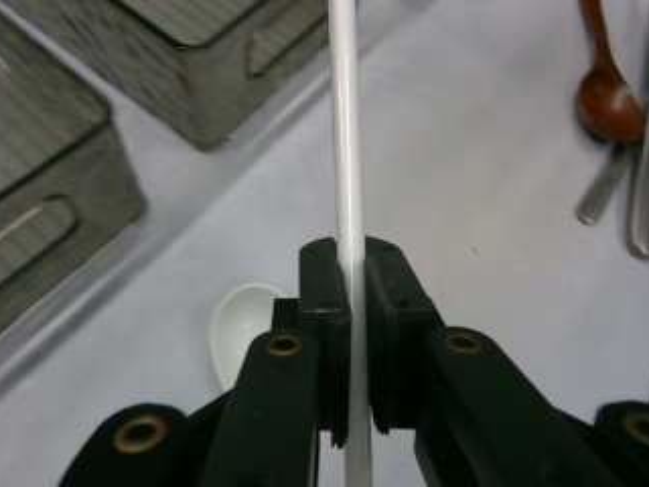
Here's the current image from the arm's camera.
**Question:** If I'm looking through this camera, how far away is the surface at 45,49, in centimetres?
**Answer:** Maybe 17.1 centimetres.

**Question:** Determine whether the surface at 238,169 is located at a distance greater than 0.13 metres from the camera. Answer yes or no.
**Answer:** Yes.

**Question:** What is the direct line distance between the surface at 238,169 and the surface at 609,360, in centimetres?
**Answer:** Around 22.4 centimetres.

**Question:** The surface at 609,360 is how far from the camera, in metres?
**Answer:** The camera is 0.237 metres from the surface at 609,360.

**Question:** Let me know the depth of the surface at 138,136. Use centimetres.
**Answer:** Close to 24.2 centimetres.

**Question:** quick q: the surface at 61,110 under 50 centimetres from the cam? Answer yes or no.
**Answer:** Yes.

